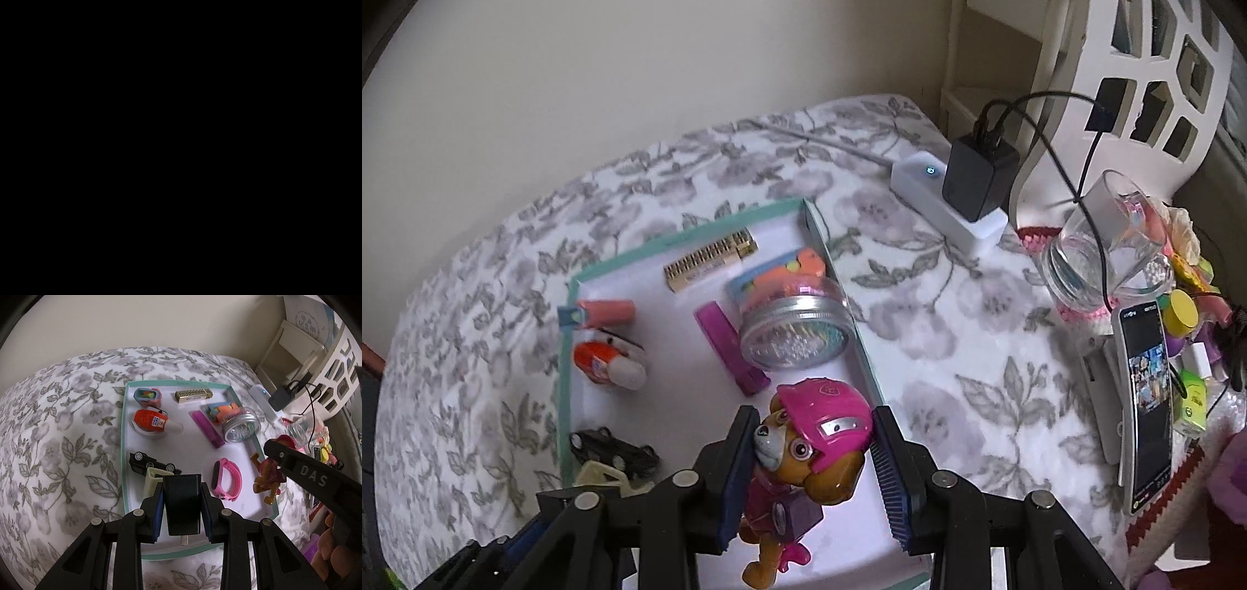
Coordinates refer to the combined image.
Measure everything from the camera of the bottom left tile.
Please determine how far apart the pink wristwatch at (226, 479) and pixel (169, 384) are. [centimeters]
20.9 cm
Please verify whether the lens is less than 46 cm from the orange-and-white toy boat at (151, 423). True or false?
true
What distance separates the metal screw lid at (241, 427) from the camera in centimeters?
21.0 cm
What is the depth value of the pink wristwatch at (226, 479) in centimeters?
21.5 cm
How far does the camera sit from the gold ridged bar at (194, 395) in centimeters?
26.1 cm
